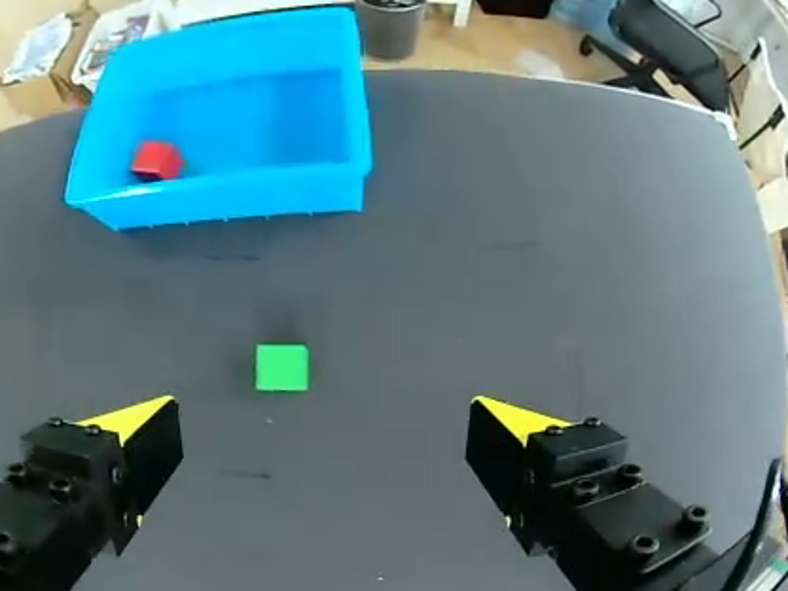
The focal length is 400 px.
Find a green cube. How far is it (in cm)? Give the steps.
Position in the image: (281, 368)
Edges: (254, 368), (309, 368)
Size in pixels = 309 − 254 = 55 px
Physical size ≈ 3.5 cm
Distance = focal length × physical size ÷ size in pixels = 400 × 3.5 ÷ 55 = 25.5 cm
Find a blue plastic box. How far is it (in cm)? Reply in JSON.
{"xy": [232, 196], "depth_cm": 26.5}
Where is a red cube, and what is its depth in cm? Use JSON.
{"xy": [154, 160], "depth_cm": 29.3}
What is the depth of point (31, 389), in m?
0.267
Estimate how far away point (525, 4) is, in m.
1.275
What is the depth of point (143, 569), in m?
0.223
